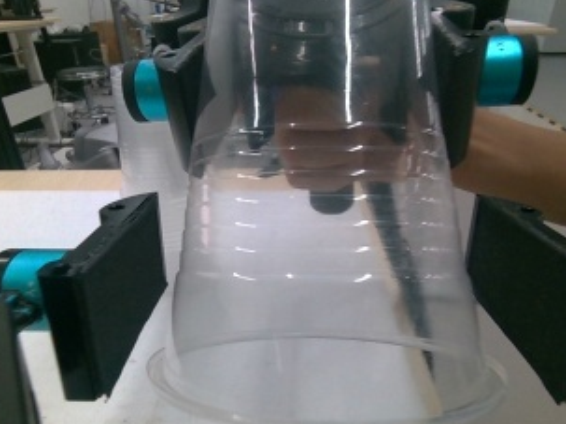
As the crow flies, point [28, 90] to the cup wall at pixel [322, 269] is 2.826 meters.
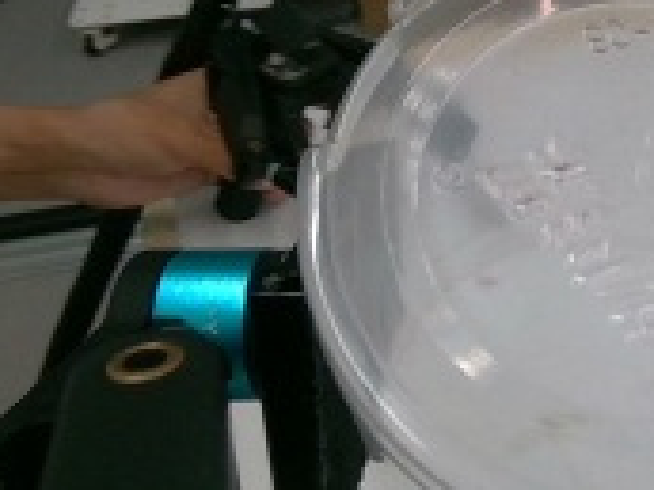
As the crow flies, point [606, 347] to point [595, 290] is 0.006 meters.
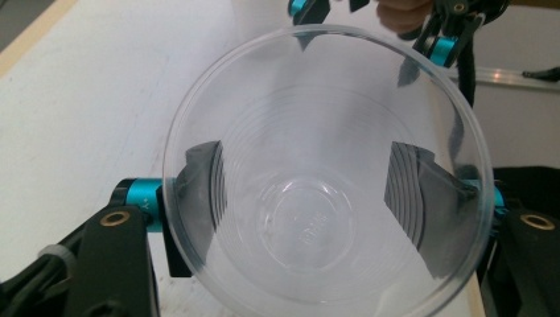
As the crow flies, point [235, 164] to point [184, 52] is 0.296 meters.
